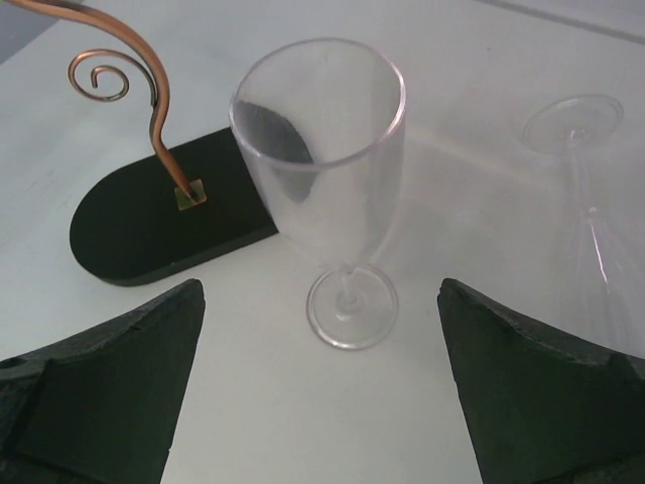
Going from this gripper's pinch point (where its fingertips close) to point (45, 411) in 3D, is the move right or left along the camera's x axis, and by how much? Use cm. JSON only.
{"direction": "left", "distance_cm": 4.4}

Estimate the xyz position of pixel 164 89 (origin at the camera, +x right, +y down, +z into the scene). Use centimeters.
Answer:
(-10.2, -9.6, 24.7)

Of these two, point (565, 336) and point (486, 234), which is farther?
point (486, 234)

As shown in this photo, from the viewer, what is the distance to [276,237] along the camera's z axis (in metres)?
0.34

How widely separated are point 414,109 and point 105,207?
0.30 metres

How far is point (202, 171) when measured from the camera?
0.36m

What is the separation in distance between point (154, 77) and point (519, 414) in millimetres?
254

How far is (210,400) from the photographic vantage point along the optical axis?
0.924 ft

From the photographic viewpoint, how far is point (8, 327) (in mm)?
324

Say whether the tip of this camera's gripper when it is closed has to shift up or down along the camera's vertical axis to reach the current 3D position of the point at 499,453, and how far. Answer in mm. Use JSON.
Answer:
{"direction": "down", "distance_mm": 37}

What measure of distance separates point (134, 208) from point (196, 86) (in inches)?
6.72

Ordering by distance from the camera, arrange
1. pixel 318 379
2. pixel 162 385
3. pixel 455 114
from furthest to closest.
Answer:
1. pixel 455 114
2. pixel 318 379
3. pixel 162 385

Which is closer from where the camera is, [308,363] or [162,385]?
[162,385]

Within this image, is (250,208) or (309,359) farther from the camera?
(250,208)

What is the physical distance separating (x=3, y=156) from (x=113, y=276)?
0.23 metres

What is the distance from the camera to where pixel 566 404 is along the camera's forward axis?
73 mm

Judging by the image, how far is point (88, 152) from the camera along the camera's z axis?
406 millimetres

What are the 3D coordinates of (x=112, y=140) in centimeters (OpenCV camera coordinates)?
(-22.4, -10.6, 41.0)

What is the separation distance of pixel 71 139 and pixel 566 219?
19.21 inches

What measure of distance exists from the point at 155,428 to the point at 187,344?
0.099 feet

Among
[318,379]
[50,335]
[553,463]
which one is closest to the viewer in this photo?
[553,463]

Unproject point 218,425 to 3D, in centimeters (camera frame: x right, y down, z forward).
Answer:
(-7.5, 12.8, 27.4)

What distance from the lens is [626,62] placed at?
38.8 cm

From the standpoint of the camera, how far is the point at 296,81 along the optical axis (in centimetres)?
13.0

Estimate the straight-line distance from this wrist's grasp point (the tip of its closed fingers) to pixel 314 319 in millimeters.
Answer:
157

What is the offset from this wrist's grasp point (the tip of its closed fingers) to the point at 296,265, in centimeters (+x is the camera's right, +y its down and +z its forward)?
(-2.2, 0.3, 17.4)

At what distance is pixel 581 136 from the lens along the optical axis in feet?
1.16
